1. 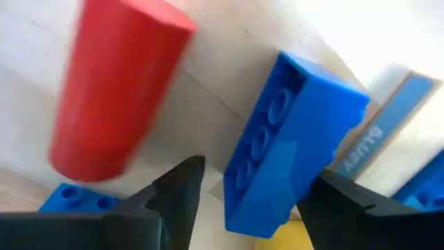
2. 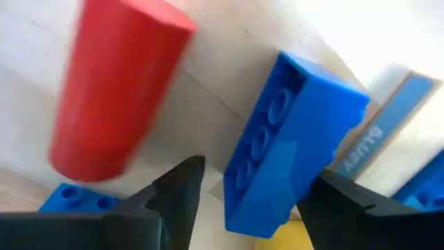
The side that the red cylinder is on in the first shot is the left.
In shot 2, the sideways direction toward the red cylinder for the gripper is left.
